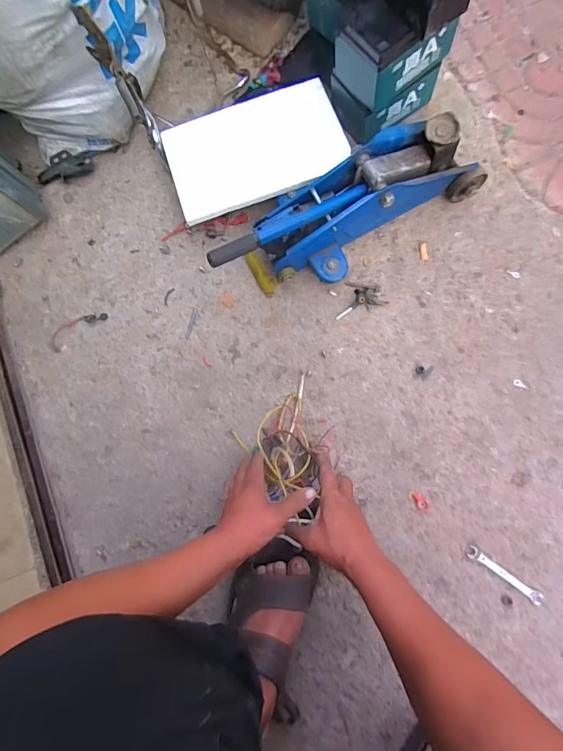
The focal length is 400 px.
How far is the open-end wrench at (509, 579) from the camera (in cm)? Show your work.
Edge pixels: (466, 548), (542, 603)
Actual span across the line of sight ≈ 14.0 cm
Apparent span = √((542 − 466)² + (603 − 548)²) = 94 px
Distance from the camera = focal length × actual span ÷ apparent span = 400 × 14.0 ÷ 94 = 59.6 cm
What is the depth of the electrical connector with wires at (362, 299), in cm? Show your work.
Edge pixels: (335, 317), (387, 300)
Actual span across the line of sight ≈ 9.3 cm
Apparent span = √((387 − 335)² + (317 − 300)²) = 55 px
Distance from the camera = focal length × actual span ÷ apparent span = 400 × 9.3 ÷ 55 = 67.6 cm
